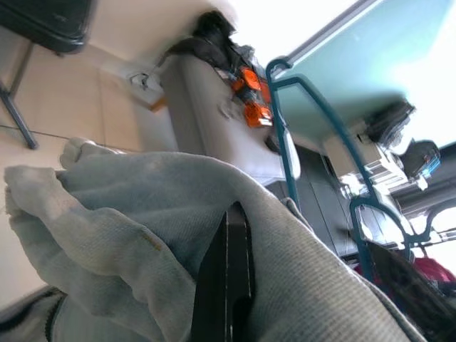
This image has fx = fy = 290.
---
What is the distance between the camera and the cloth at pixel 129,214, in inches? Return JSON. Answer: {"value_in": 4.9}
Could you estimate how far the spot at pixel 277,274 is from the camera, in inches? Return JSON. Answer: {"value_in": 3.0}
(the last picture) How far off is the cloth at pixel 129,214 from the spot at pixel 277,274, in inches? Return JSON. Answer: {"value_in": 2.9}
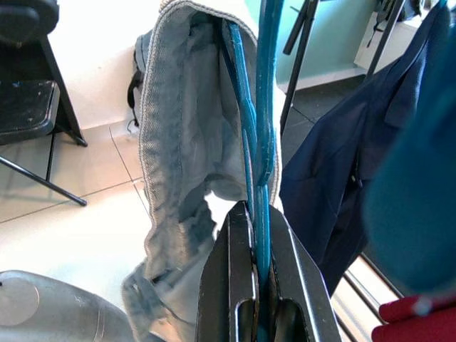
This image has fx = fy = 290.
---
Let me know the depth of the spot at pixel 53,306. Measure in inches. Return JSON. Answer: {"value_in": 12.8}
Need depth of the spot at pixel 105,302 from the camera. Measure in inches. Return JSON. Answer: {"value_in": 15.6}
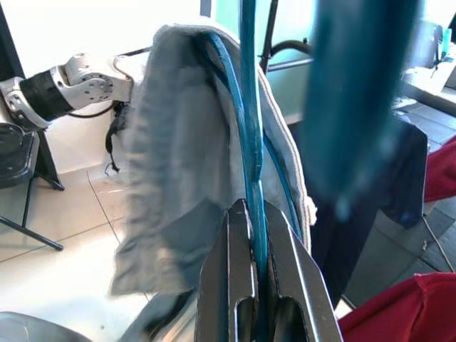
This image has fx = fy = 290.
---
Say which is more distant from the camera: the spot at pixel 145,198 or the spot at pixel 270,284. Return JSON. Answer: {"value": "spot at pixel 145,198"}
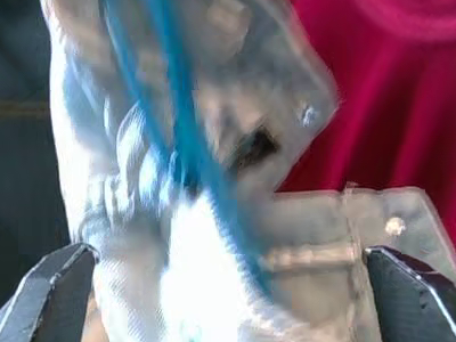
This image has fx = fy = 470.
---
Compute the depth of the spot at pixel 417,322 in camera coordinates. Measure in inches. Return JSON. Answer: {"value_in": 3.4}
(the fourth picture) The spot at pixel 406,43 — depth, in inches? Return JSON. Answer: {"value_in": 11.4}
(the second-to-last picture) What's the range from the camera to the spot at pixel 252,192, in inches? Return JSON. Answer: {"value_in": 3.2}
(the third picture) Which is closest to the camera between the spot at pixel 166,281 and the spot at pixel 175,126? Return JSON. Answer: {"value": "spot at pixel 175,126"}
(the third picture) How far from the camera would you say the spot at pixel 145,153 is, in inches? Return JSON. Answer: {"value_in": 6.5}
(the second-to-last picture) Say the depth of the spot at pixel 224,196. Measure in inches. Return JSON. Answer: {"value_in": 6.5}
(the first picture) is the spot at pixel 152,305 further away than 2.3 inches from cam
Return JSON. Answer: {"value": true}
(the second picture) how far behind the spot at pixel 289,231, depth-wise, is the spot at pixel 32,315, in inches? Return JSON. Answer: {"value_in": 8.9}
